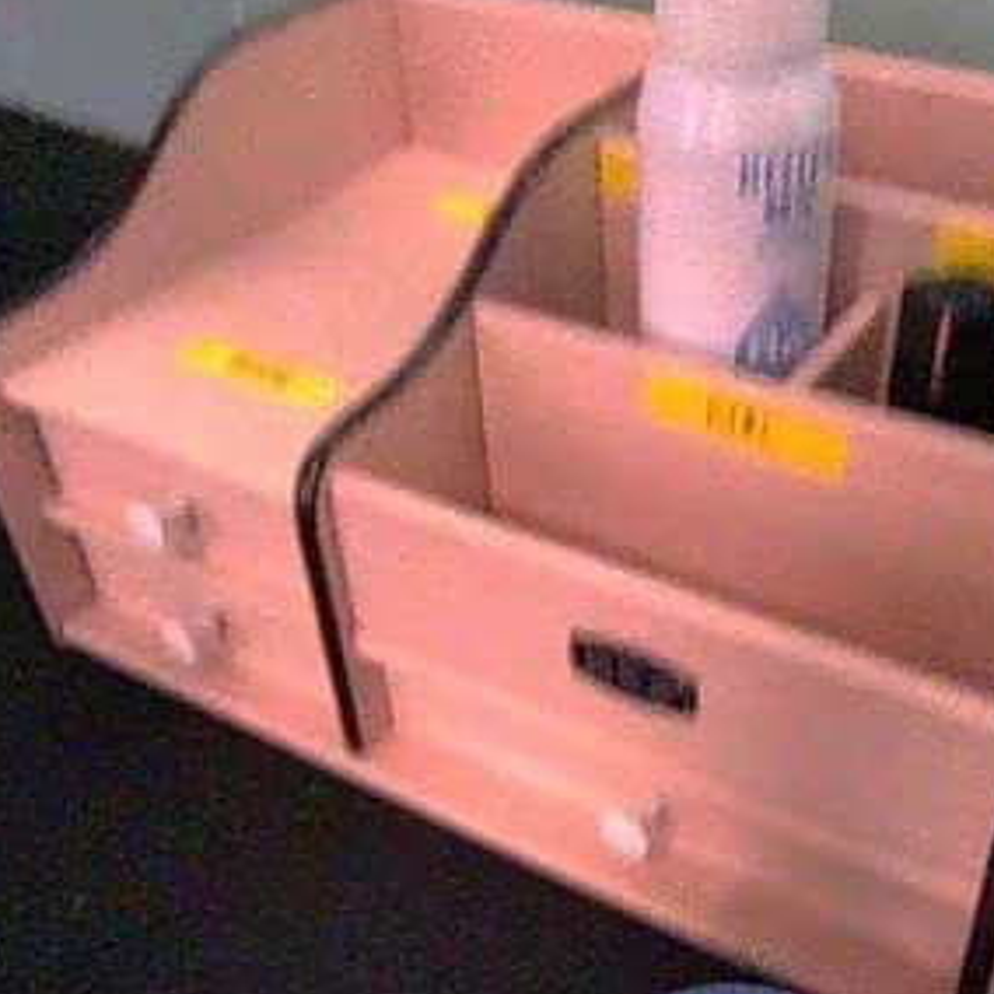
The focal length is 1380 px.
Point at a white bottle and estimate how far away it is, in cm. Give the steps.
Location: (740, 96)
Edge pixels: (638, 129), (834, 129)
Size in the image = 834 − 638 = 196 px
Real size ≈ 4.1 cm
Depth = focal length × real size / size in the image = 1380 × 4.1 / 196 = 28.9 cm
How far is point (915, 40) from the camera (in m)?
0.430
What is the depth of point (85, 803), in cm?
35.2
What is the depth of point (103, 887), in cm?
33.2
